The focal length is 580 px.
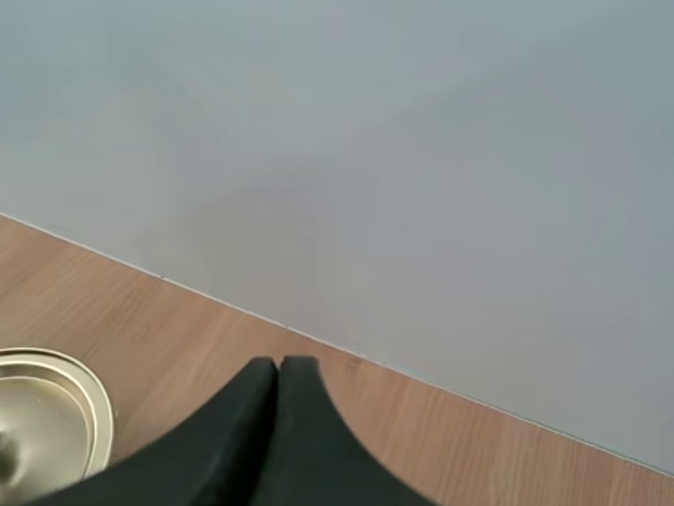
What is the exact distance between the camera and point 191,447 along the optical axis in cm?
7.6

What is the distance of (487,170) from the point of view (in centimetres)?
33.2

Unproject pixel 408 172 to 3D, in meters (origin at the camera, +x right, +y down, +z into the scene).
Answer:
(0.045, -0.051, 0.357)

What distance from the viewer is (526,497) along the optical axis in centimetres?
41.1

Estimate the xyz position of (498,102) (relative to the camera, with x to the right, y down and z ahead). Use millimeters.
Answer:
(87, -81, 303)

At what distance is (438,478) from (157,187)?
319 millimetres

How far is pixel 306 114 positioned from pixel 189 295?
0.255 m

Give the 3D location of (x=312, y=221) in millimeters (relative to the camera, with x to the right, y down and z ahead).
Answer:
(-18, -24, 424)

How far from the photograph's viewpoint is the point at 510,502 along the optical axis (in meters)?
0.409

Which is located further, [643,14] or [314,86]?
[314,86]

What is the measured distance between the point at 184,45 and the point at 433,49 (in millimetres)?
170

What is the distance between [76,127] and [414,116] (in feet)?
0.994

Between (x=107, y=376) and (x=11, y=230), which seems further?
(x=11, y=230)

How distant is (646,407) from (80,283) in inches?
19.50

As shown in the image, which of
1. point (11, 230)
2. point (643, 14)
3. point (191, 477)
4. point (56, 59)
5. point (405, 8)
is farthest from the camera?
point (11, 230)

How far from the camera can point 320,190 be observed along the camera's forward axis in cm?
40.0

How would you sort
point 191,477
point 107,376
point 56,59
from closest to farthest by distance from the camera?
point 191,477 → point 56,59 → point 107,376

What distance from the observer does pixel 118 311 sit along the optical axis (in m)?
0.533

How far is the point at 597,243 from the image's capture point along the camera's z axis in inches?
13.02

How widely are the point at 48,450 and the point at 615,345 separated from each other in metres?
0.363

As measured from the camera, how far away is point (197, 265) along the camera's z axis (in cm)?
52.5

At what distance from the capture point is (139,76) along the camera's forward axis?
0.406 meters
